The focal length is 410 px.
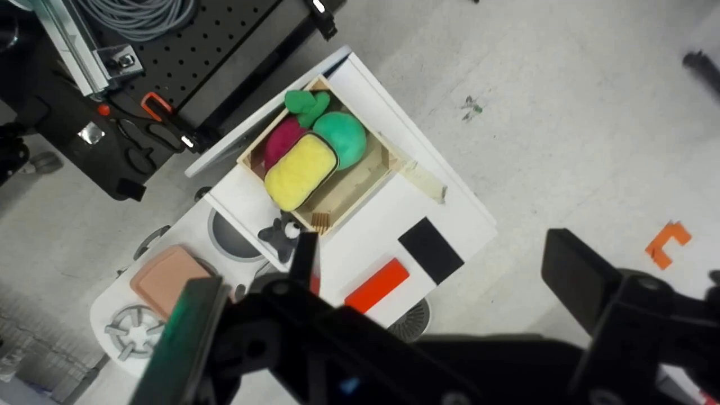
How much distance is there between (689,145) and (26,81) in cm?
171.8

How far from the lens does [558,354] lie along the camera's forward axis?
91 mm

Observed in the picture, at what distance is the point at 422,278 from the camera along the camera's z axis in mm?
556

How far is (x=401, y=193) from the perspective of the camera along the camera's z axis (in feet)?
1.724

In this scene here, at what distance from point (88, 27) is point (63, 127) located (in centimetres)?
15.1

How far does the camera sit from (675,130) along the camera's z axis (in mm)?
1335

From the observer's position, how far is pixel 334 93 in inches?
17.11

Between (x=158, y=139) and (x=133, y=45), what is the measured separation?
13.0 cm

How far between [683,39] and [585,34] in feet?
1.000

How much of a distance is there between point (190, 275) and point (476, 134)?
0.933m

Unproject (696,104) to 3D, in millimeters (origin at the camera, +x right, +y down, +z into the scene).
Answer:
(1077, -311, 1320)

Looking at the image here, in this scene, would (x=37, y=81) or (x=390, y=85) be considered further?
(x=390, y=85)

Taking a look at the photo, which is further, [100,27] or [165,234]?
[165,234]

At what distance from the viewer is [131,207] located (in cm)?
128.8

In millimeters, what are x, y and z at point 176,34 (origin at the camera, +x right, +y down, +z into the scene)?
(-249, -231, 566)

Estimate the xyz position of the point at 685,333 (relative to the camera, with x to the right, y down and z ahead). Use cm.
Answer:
(8.8, 3.5, 11.1)

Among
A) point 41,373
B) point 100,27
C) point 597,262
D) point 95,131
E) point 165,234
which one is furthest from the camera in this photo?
point 41,373

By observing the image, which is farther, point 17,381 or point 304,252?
point 17,381

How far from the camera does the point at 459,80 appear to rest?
128.2cm

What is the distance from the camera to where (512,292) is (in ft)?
4.613

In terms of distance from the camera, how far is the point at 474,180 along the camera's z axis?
4.402 feet

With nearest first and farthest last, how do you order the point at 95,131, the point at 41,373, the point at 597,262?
the point at 597,262
the point at 95,131
the point at 41,373

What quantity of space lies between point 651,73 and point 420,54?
73.7 cm
